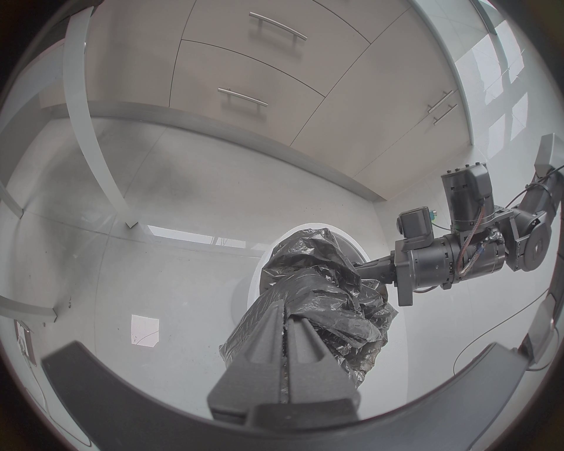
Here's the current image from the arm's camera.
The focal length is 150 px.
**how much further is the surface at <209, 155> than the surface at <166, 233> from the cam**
0.164 meters.

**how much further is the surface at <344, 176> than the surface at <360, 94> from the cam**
0.411 meters.

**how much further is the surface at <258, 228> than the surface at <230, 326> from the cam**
0.159 meters.

